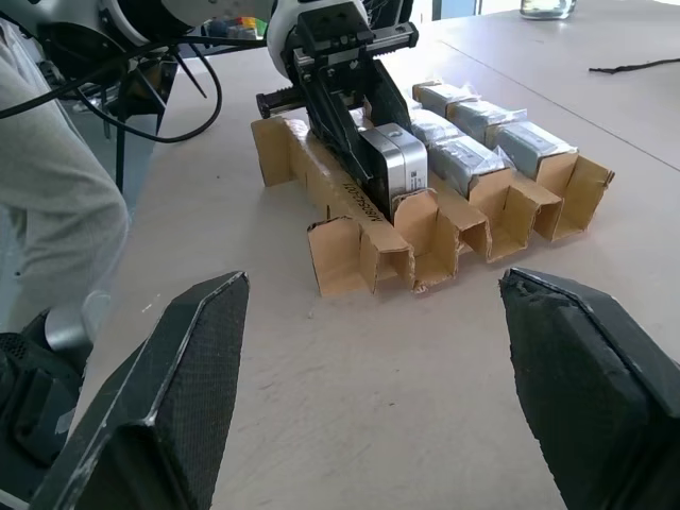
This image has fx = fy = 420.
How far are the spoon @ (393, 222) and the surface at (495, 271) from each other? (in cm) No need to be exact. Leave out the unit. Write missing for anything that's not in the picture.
missing
What depth would a depth sensor at the camera report for the surface at (458, 335)? (in cm) No need to be exact. Leave out the unit.
20
Locate a cardboard divider and estimate the distance from the camera (cm). Write missing for anything that's not in the picture.
(346, 261), 23cm
